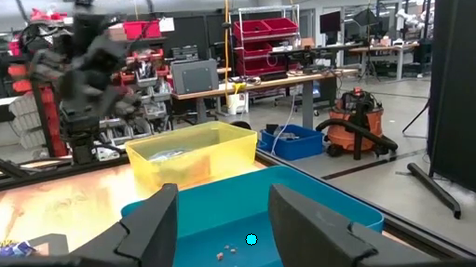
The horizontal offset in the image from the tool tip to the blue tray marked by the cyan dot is 66 mm right.
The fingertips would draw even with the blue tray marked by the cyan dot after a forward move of 238 mm.
